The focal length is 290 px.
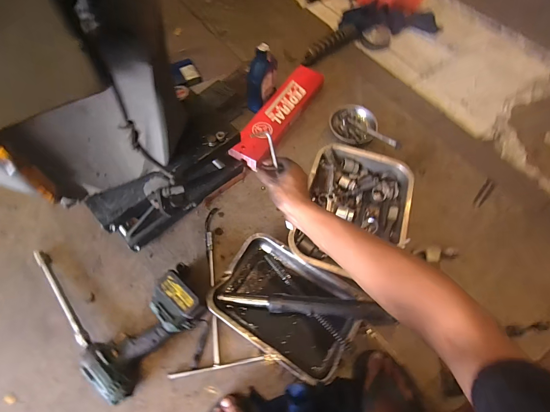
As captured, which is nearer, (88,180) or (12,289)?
(88,180)

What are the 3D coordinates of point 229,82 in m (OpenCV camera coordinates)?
(-0.157, -0.422, 0.991)

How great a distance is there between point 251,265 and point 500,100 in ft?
3.746

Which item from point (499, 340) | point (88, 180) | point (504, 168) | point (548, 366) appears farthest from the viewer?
point (504, 168)

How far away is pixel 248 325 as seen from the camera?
636 millimetres

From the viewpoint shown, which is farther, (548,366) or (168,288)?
(168,288)

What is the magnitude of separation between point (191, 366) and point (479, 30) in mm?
1827

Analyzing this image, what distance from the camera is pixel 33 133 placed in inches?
18.87

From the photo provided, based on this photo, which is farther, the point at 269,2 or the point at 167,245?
the point at 269,2

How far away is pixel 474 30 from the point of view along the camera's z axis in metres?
1.393

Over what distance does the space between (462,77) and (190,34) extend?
1.114 m

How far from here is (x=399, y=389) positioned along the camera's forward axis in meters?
0.577

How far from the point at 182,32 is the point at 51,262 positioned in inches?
37.84

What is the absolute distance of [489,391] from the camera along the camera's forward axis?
0.220 meters

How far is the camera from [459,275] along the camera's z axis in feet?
2.460

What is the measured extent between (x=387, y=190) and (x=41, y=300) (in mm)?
903

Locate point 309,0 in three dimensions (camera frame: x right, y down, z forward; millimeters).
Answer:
(164, -975, 1372)

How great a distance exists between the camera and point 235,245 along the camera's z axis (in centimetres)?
75.1

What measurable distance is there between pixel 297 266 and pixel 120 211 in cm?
41.1

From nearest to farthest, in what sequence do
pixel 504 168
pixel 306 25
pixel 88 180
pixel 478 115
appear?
1. pixel 88 180
2. pixel 504 168
3. pixel 478 115
4. pixel 306 25

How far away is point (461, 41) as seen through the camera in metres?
1.317

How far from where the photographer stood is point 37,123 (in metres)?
0.471

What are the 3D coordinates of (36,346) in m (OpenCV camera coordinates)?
(-0.531, 0.313, 0.645)
